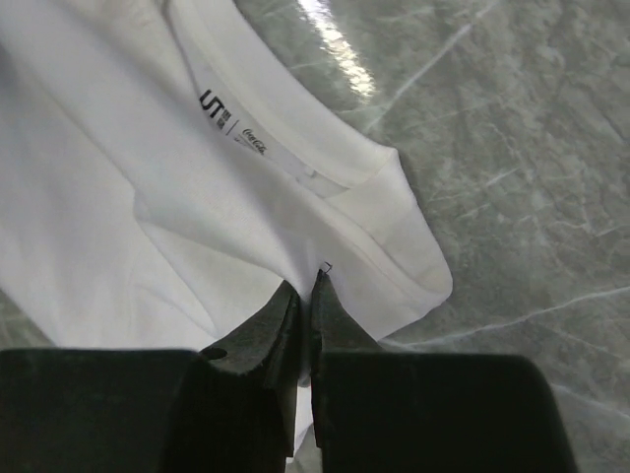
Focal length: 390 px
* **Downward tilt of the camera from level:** 73°
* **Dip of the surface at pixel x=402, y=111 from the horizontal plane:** 0°
